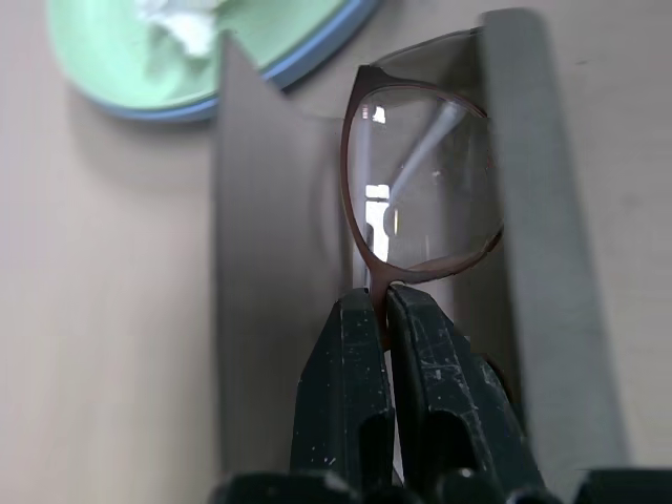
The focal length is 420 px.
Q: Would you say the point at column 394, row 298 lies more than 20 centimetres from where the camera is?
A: no
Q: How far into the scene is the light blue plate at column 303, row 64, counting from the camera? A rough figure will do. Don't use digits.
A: sixteen centimetres
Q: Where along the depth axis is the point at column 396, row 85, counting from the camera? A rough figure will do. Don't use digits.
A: thirteen centimetres
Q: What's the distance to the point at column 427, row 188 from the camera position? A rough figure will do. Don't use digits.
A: thirteen centimetres
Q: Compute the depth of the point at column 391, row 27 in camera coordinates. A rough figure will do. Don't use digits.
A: seventeen centimetres
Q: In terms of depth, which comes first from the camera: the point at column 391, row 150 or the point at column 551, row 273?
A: the point at column 551, row 273
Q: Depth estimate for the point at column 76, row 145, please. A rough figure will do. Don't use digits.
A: twenty-one centimetres
